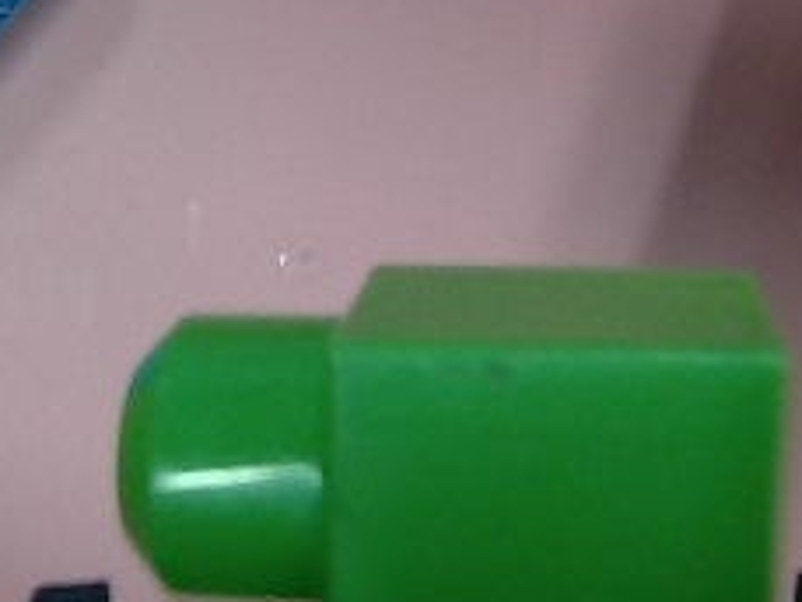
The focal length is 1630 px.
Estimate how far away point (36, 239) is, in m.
0.307
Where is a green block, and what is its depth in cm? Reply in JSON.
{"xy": [513, 470], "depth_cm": 14.4}
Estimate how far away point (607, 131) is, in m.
0.315
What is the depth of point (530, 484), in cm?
14.4
